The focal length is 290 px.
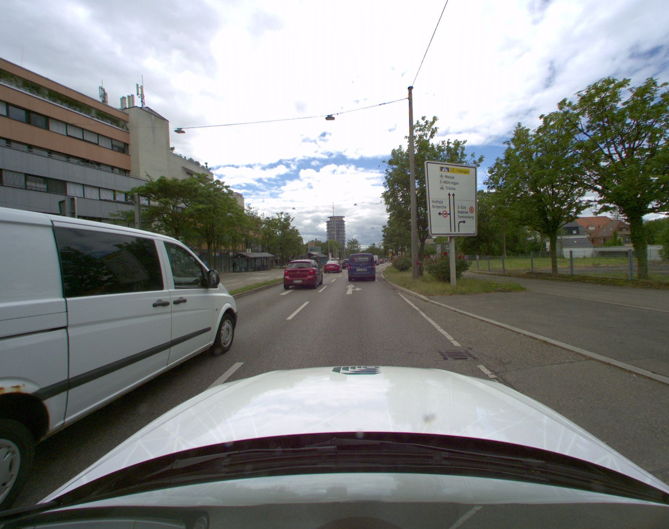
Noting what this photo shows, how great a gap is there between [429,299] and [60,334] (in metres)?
9.04

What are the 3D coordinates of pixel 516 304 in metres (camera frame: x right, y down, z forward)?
(4.96, 1.08, 7.59)

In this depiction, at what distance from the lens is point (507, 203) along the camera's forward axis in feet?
49.9

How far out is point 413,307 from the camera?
8572 mm

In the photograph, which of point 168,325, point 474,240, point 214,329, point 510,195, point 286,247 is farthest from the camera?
point 286,247

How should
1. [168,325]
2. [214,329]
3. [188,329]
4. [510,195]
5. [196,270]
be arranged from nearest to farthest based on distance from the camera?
[168,325]
[188,329]
[196,270]
[214,329]
[510,195]

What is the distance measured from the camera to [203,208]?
33.9 m

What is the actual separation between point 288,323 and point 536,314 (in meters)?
5.75

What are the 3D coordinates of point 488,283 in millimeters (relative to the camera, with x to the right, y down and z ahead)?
(6217, 758, 11286)

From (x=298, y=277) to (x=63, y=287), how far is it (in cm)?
1212

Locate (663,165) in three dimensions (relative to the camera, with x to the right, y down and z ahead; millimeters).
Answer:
(12117, -3583, 9793)

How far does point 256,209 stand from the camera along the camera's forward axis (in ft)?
205

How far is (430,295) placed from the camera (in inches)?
398

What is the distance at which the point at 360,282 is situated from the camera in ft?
59.1

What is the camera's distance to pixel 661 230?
1222 inches

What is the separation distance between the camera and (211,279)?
13.3ft

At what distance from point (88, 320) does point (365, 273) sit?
55.7 feet

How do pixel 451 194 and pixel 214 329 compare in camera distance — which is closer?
pixel 214 329

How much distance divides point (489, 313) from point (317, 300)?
5.81 meters

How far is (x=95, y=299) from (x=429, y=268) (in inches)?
542

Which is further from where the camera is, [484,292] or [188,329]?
[484,292]

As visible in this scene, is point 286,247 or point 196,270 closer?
point 196,270

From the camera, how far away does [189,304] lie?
384cm
